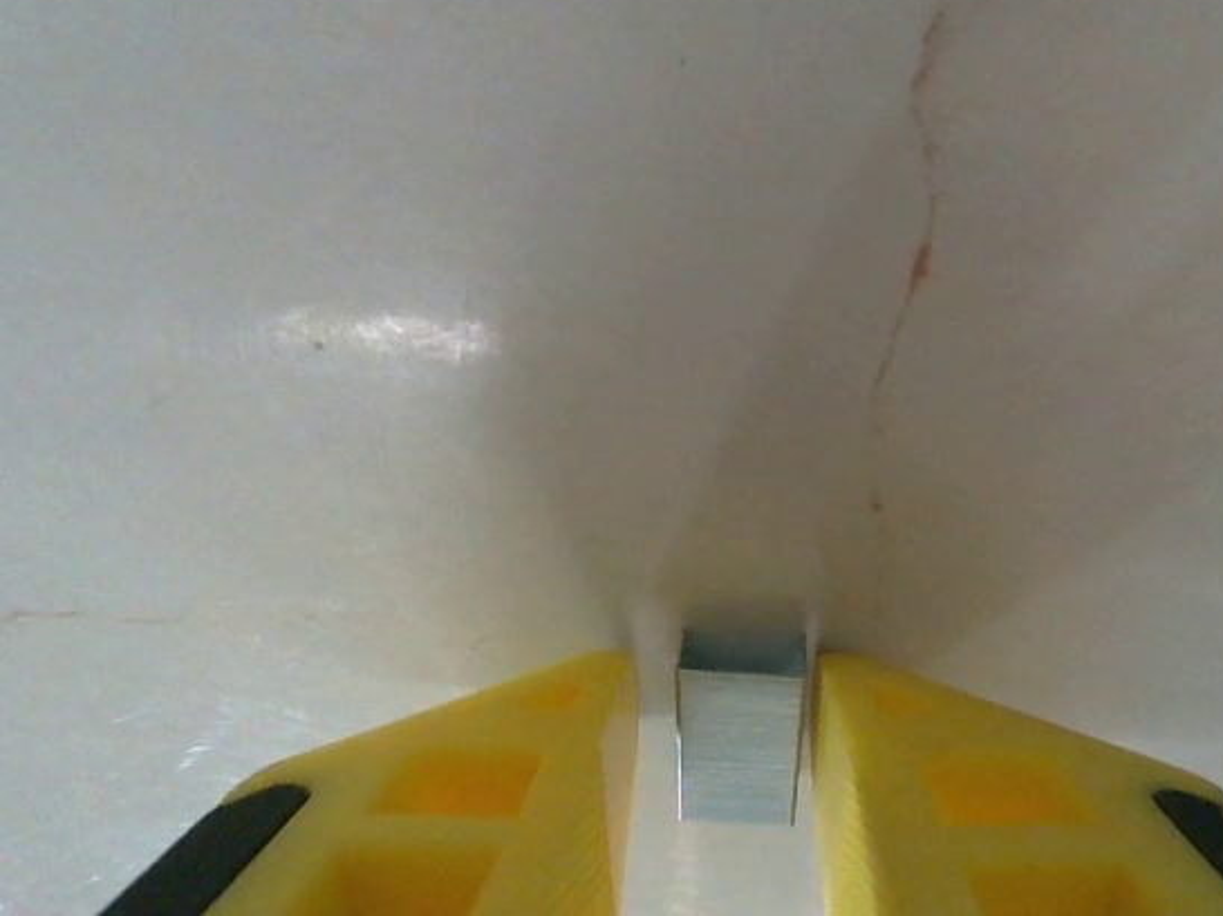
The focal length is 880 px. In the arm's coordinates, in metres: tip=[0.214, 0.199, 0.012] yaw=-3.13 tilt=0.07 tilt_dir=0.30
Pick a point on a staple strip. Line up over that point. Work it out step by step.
Staple strip: pixel (742, 746)
Going straight down, the gripper lands at: (724, 693)
Error right in the image ≈ 0.003 m
Error up in the image ≈ -0.001 m
Image right, in the arm's axes = (cos(yaw), sin(yaw)) = (cos(-3.13), sin(-3.13)) = (-1.000, -0.012)
Image up, in the arm's axes = (-sin(yaw), cos(yaw)) = (0.012, -1.000)
Move = error right * image right + error up * image up = 0.003 * (-1.000, -0.012) + (-0.001) * (0.012, -1.000) = (-0.003, 0.001) m
Goal = tip + move = (0.214, 0.199) + (-0.003, 0.001) = (0.211, 0.200) m
Distance to move = sqrt((-0.003)^2 + 0.001^2) = 0.003 m
Lined up to begin with (within 0.02 m)? 0.003 < 0.02, so yes
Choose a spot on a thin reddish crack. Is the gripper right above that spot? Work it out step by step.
Thin reddish crack: pixel (919, 258)
Going straight down, the gripper lands at: (724, 693)
Error right in the image ≈ 0.016 m
Error up in the image ≈ 0.050 m
Image right, in the arm's axes = (cos(yaw), sin(yaw)) = (cos(-3.13), sin(-3.13)) = (-1.000, -0.012)
Image up, in the arm's axes = (-sin(yaw), cos(yaw)) = (0.012, -1.000)
Move = error right * image right + error up * image up = 0.016 * (-1.000, -0.012) + 0.050 * (0.012, -1.000) = (-0.015, -0.050) m
Goal = tip + move = (0.214, 0.199) + (-0.015, -0.050) = (0.199, 0.149) m
Distance to move = sqrt((-0.015)^2 + (-0.050)^2) = 0.052 m
Lined up (within 0.02 m)? 0.052 >= 0.02, so no
